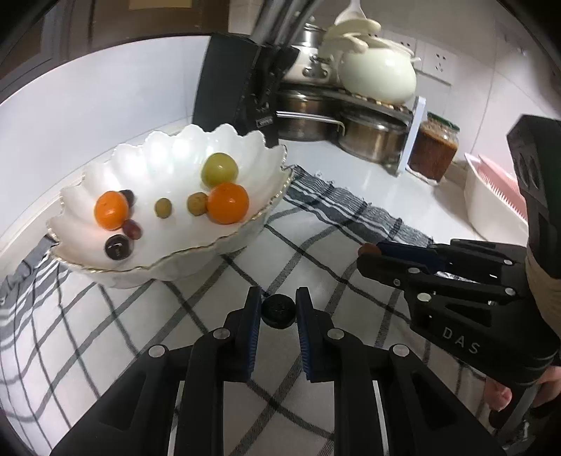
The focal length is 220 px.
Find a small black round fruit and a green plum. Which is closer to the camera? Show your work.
Small black round fruit: pixel (278, 310), depth ≈ 12.0 cm
Green plum: pixel (219, 170), depth ≈ 24.0 cm
Comparison: 12.0 < 24.0
Closer: small black round fruit
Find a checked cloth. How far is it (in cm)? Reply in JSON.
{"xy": [332, 266], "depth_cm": 20.5}
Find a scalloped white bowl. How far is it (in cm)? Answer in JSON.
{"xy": [166, 234], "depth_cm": 21.2}
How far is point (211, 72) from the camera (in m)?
0.25
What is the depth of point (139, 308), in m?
0.15
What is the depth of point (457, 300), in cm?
7.0
